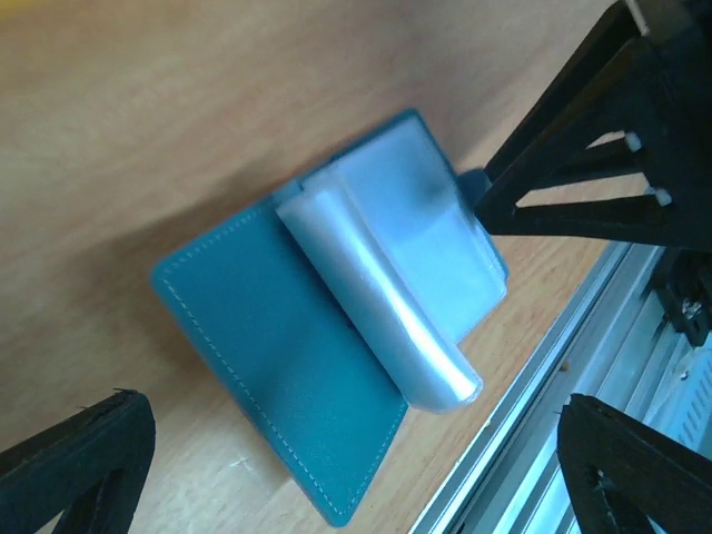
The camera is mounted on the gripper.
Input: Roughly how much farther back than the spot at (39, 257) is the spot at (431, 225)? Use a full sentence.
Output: In this image, the spot at (431, 225) is behind the spot at (39, 257) by roughly 2.6 inches.
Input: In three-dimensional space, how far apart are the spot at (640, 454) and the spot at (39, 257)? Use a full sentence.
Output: The spot at (640, 454) and the spot at (39, 257) are 6.2 inches apart.
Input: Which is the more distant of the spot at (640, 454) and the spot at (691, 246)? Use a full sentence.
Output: Comparing the spot at (691, 246) and the spot at (640, 454), the more distant object is the spot at (691, 246).
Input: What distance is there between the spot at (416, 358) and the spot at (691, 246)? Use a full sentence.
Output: The straight-line distance between the spot at (416, 358) and the spot at (691, 246) is 3.7 inches.
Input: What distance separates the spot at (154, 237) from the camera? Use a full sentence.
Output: As far as I can tell, the spot at (154, 237) is 5.9 inches from the camera.
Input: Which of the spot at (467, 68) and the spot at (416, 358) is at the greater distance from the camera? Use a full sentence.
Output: Between the spot at (467, 68) and the spot at (416, 358), the greater distance from the camera belongs to the spot at (467, 68).
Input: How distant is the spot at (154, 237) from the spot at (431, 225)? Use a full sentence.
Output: Taking depth into account, the spot at (431, 225) and the spot at (154, 237) are 4.6 inches apart.
